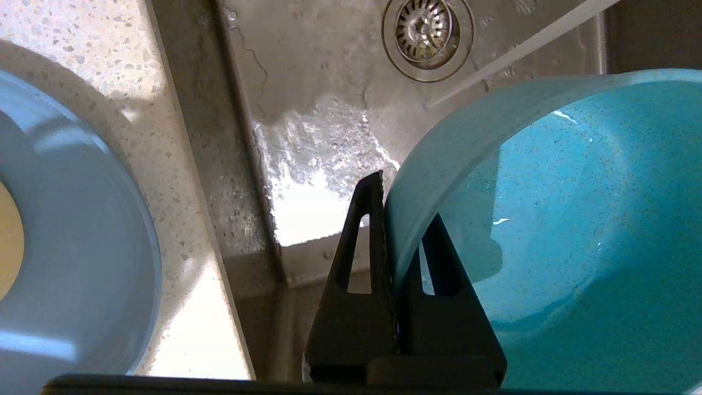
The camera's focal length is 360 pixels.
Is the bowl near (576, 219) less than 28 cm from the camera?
yes
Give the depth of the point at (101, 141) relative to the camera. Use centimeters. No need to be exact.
The z-distance from the camera to the point at (101, 141) is 16 cm.
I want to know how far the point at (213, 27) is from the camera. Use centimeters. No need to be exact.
The point at (213, 27) has a depth from the camera of 36 cm.
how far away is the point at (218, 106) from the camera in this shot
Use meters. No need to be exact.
Looking through the camera, the point at (218, 106) is about 0.31 m away.
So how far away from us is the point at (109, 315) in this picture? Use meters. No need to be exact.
The point at (109, 315) sits 0.19 m from the camera.
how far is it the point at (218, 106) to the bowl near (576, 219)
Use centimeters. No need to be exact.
Measured in 3D, the distance from the point at (218, 106) to the bowl near (576, 219) is 28 cm.
